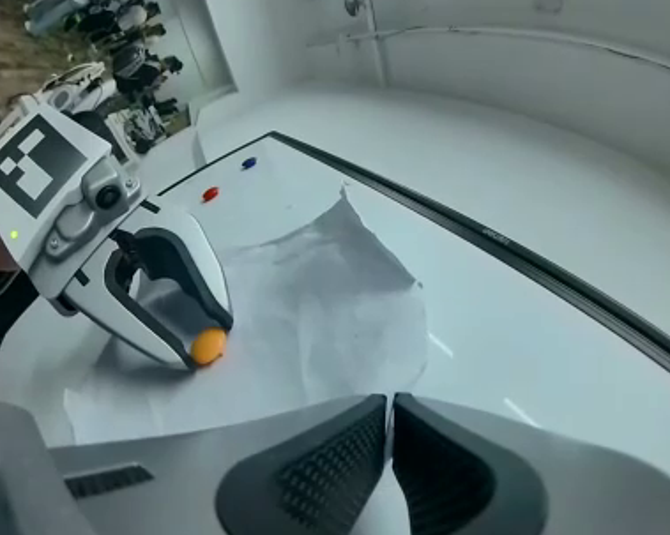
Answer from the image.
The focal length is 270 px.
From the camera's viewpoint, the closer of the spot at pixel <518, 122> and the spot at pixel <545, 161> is the spot at pixel <545, 161>.
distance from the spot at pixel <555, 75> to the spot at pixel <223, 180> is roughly 1.501 meters
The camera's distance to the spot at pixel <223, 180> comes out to 0.445 meters.
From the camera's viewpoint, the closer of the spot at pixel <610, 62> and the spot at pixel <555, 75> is the spot at pixel <610, 62>.
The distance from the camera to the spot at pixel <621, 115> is 0.652 meters.
